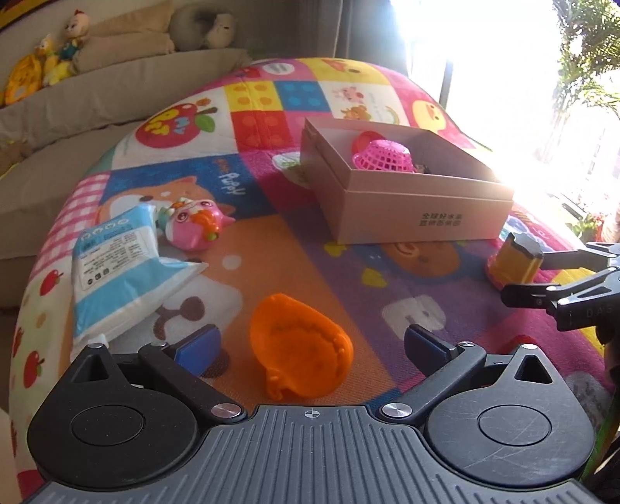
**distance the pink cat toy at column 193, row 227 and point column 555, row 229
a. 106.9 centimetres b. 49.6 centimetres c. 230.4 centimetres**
b

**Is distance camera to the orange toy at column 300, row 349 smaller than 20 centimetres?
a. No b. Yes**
b

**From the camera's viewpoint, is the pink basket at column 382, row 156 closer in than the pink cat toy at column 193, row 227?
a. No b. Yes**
a

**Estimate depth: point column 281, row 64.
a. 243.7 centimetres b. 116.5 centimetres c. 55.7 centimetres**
c

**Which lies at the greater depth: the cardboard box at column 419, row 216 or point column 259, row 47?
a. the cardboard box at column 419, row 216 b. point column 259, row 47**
b

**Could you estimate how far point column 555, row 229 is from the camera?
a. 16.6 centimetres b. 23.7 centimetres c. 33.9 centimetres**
c

